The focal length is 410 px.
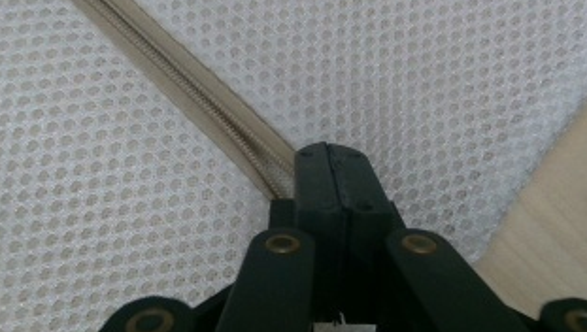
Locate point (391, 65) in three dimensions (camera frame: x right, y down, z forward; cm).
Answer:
(2.8, -2.9, 11.8)

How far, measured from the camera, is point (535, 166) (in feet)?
0.370

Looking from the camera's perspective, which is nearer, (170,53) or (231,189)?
(231,189)

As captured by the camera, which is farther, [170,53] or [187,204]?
[170,53]

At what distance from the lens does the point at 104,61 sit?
12.0 cm

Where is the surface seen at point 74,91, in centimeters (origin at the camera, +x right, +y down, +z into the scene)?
(-6.1, -2.1, 11.2)

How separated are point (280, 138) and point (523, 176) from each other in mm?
68

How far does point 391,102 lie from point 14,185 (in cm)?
10.4

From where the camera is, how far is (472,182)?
0.366 feet

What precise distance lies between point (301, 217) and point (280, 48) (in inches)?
2.63

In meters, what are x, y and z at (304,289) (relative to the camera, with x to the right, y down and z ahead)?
(0.001, 0.016, 0.054)

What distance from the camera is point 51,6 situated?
0.125 meters

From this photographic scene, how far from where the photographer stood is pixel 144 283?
0.097 m

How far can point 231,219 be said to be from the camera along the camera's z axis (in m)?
0.098

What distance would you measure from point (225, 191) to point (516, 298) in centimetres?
8.0

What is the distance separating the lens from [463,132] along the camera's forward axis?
4.46 inches

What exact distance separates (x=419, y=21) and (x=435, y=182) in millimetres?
48

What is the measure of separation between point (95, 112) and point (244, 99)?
0.039 m

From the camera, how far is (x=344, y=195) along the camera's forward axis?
0.244 feet

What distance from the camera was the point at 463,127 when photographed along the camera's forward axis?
0.113m
